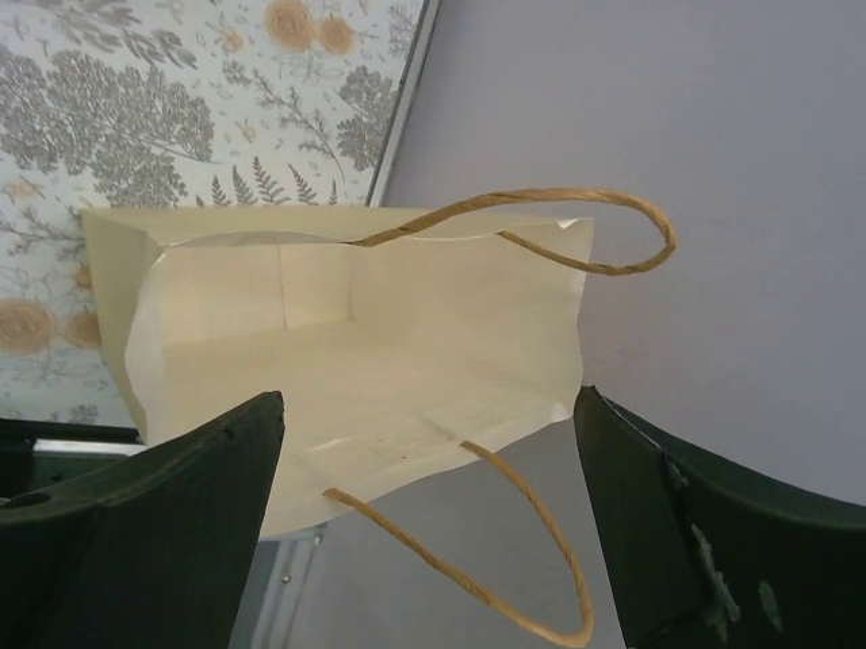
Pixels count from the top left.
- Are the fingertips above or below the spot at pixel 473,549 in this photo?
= above
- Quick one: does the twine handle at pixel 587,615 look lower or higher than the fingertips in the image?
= lower
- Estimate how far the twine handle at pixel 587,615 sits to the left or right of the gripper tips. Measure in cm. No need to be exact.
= 9 right
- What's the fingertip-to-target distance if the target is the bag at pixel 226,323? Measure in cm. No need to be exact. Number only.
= 34
